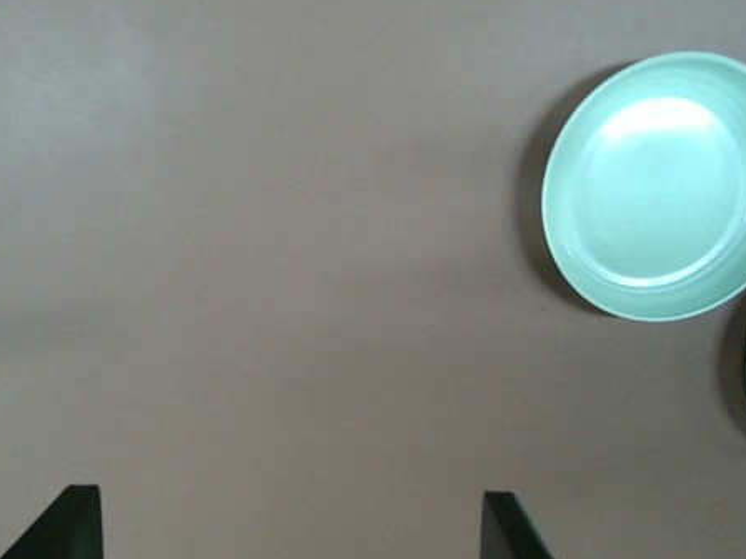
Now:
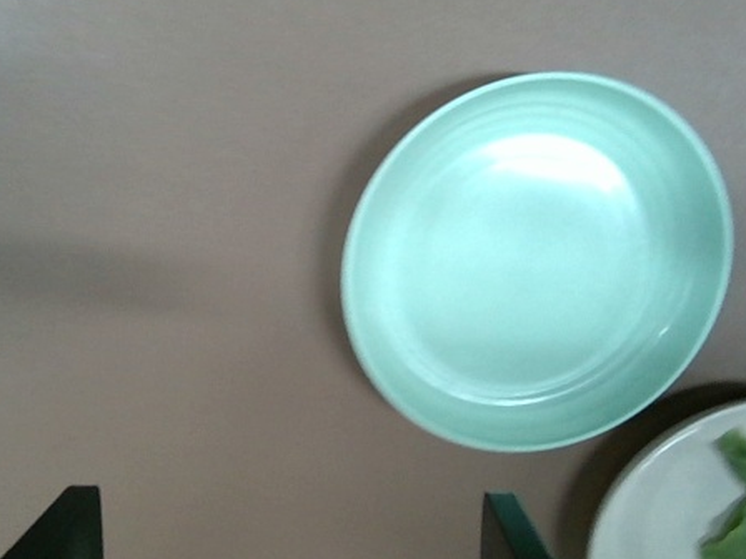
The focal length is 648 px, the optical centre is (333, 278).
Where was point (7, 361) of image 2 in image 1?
[320, 339]
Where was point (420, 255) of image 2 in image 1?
[584, 200]
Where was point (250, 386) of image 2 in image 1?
[484, 319]
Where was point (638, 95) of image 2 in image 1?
[712, 59]
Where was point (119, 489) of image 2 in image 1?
[406, 414]
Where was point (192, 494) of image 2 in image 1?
[456, 407]
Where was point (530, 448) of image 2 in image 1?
[691, 314]
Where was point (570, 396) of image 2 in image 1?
[709, 274]
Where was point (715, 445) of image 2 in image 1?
out of view
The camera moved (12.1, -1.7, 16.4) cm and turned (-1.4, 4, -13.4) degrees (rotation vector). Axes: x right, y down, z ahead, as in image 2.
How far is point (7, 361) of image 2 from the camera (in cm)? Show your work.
Match in image 1: (320, 339)
Lens distortion: small
Corrected for the turn = (320, 339) rotated by (1.4, -4, 13.4) degrees = (263, 313)
Parallax in x = 263 − 7 = 256 px
Pixels from centre = 263 − 333 = -70 px
Depth = (focal length × move right − pixels from centre × move ahead) ÷ parallax = (648 × 12.1 − (-70) × 16.4) ÷ 256 = (7840.8 − (-1148)) ÷ 256 = 8988.8 ÷ 256 = 35.1 cm
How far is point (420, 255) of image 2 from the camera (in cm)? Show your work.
Match in image 1: (584, 200)
Lens distortion: small
Corrected for the turn = (584, 200) rotated by (1.4, -4, 13.4) degrees = (547, 240)
Parallax in x = 547 − 420 = 127 px
Pixels from centre = 547 − 333 = 214 px
Depth = (focal length × move right − pixels from centre × move ahead) ÷ parallax = (648 × 12.1 − 214 × 16.4) ÷ 127 = (7840.8 − 3509.6) ÷ 127 = 4331.2 ÷ 127 = 34.1 cm
